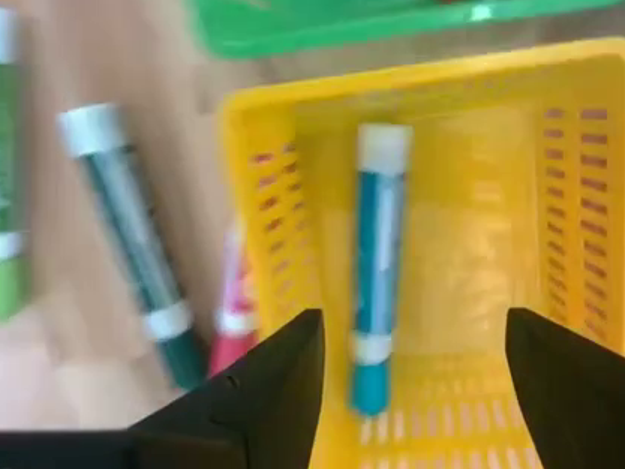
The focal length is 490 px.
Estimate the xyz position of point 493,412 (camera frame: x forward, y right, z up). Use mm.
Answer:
(196, 77, -75)

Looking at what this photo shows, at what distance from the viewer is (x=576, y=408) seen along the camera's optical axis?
71 mm

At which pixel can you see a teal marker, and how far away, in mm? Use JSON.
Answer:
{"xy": [378, 261], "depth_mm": 181}

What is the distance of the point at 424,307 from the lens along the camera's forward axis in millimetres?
199

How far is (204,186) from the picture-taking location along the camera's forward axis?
0.198m

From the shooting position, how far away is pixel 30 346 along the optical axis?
228mm

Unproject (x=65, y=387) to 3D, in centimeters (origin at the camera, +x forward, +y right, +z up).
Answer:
(23.2, -11.1, -6.9)

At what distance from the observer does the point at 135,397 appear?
0.229 m

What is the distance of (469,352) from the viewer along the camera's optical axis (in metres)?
0.202

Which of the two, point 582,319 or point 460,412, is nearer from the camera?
point 582,319

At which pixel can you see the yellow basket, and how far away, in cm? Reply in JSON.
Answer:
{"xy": [592, 194], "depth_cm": 14.3}

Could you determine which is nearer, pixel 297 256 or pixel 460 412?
pixel 297 256

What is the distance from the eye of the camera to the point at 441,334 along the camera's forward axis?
7.94 inches

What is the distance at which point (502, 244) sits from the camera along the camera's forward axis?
18.8 cm

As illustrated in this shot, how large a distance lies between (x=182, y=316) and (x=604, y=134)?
168 millimetres

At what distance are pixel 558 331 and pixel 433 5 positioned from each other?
0.418 ft

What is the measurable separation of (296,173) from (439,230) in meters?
0.060

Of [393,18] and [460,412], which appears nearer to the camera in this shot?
[393,18]

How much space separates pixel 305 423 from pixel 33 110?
0.173 m
